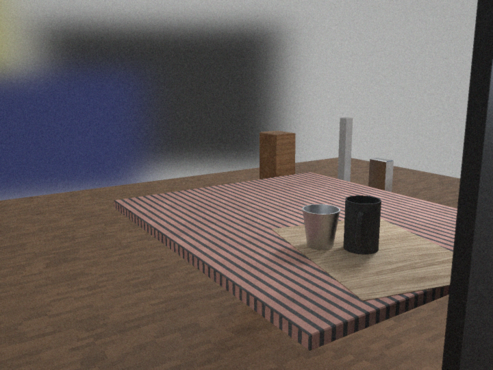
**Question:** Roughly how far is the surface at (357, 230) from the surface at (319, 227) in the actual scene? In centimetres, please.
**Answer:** 9 centimetres

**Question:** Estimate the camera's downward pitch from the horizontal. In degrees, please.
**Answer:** 13°

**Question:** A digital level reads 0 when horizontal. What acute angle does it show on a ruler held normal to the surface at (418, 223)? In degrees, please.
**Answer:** 90°

